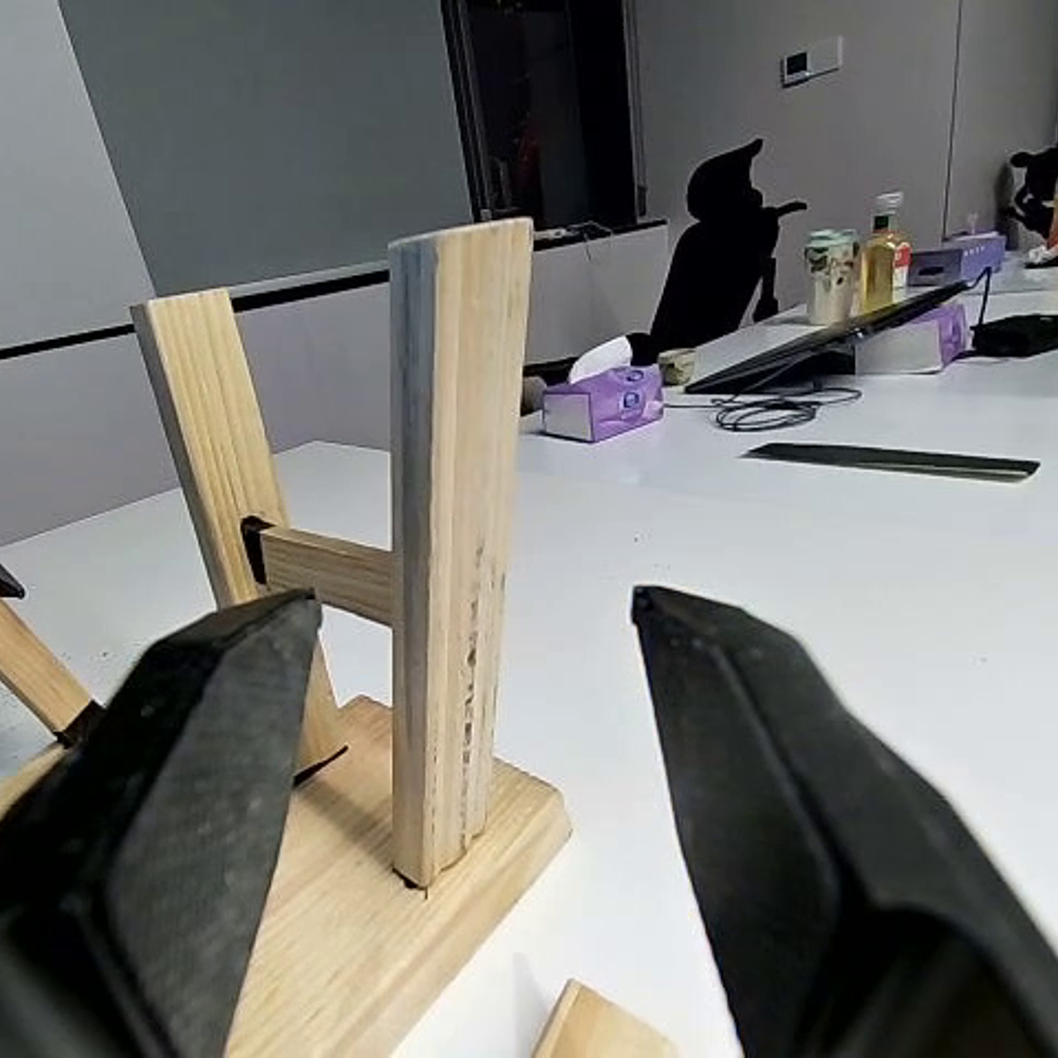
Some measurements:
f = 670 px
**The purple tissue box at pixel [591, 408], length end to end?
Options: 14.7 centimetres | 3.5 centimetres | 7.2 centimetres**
14.7 centimetres

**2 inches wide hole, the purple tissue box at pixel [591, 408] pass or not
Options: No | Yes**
No

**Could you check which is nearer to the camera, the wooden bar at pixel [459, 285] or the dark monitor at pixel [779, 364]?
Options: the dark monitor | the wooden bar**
the wooden bar

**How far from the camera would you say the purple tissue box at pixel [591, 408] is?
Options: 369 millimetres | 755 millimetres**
755 millimetres

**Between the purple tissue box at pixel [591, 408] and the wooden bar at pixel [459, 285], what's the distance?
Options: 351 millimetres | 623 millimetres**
623 millimetres

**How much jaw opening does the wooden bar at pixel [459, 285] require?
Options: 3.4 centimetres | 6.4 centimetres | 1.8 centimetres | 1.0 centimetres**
3.4 centimetres

